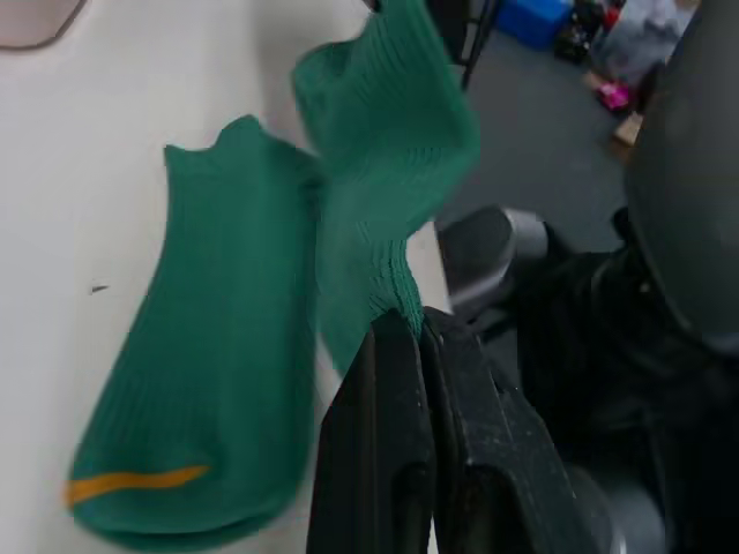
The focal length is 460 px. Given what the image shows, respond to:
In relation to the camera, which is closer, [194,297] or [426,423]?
[426,423]

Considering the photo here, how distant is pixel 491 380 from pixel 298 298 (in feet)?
0.494

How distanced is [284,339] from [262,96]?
0.180 metres

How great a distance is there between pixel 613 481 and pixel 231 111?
0.342m

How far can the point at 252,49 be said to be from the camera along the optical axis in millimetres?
327

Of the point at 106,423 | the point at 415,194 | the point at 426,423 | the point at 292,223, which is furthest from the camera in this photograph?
the point at 292,223

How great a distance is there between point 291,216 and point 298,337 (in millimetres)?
72

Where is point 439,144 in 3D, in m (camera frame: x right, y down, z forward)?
(0.018, -0.033, 0.115)

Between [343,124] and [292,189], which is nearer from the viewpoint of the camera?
[343,124]

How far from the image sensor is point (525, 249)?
0.408 m

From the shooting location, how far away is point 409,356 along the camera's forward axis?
72 millimetres

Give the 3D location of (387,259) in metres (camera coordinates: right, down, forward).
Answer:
(0.004, -0.004, 0.097)

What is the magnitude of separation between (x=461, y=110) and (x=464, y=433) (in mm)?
82

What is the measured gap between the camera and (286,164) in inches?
10.12

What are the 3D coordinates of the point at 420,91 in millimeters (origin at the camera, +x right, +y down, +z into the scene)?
(13, -48, 117)

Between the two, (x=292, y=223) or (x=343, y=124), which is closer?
(x=343, y=124)

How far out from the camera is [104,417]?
0.541 ft

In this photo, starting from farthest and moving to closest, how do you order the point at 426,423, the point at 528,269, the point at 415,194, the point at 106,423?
1. the point at 528,269
2. the point at 106,423
3. the point at 415,194
4. the point at 426,423

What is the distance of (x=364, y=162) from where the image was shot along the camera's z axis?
0.448 ft

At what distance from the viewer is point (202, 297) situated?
20.3 centimetres

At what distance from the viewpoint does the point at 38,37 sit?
27.0 centimetres

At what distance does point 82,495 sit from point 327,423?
5.19 inches

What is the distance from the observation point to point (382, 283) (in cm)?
9.5
